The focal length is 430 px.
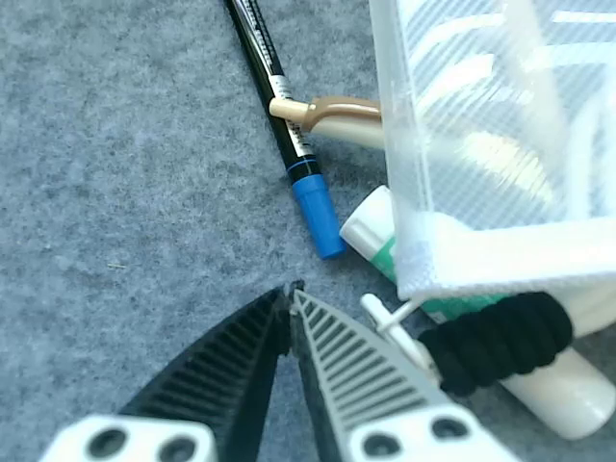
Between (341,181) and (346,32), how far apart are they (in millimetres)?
48

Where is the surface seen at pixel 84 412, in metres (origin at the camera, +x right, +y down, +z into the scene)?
(-0.075, 0.061, 0.146)

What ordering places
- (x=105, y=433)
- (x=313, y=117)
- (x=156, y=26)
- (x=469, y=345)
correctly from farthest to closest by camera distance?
(x=156, y=26), (x=313, y=117), (x=469, y=345), (x=105, y=433)

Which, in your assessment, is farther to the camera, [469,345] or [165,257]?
[165,257]

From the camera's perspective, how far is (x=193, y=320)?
0.467 feet

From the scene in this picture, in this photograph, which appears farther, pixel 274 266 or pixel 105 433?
pixel 274 266

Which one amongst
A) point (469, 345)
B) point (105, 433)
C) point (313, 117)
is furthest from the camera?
point (313, 117)

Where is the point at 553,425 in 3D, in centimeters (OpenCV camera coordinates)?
(6.8, 5.4, 11.9)

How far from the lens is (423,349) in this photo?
109 mm

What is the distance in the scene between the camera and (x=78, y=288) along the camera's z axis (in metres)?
0.151

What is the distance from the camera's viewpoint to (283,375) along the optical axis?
0.444ft

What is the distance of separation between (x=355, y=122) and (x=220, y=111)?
48 mm

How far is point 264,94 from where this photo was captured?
0.143 metres

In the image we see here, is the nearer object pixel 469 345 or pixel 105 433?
pixel 105 433

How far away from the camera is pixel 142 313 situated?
0.146 meters

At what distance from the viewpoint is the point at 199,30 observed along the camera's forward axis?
151 mm

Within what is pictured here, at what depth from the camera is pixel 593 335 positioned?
128mm

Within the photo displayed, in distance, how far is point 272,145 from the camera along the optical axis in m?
0.143

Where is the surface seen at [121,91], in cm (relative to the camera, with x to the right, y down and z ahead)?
(-6.6, -4.9, 15.5)

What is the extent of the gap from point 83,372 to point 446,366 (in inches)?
4.64

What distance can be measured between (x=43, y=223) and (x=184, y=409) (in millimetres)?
105

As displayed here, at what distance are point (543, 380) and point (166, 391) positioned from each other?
9.7cm

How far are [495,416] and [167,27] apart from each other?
0.536ft
